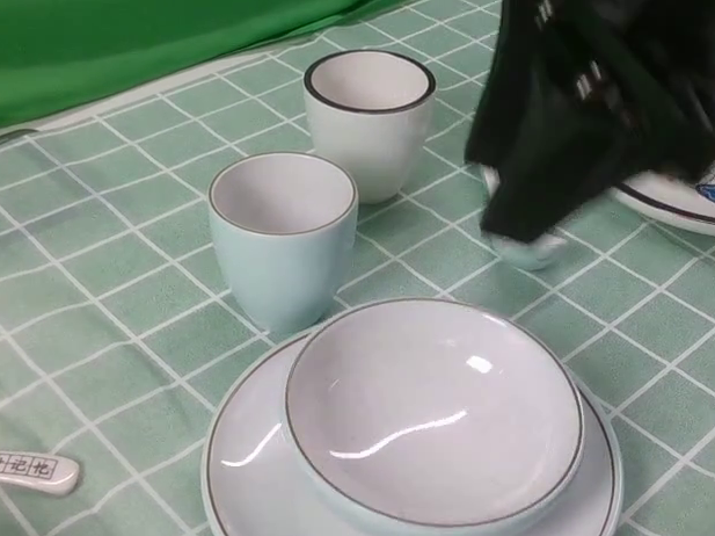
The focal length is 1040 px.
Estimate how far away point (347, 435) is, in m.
0.47
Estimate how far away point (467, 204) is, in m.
0.65
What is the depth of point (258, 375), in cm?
48.9
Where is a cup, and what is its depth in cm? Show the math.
Location: (281, 198)
Edges: (213, 243), (352, 243)
Size in the image = 352 - 213 = 139 px
True size ≈ 6.7 cm
Distance from the camera = focal length · true size / size in the image = 1040 · 6.7 / 139 = 50.1 cm
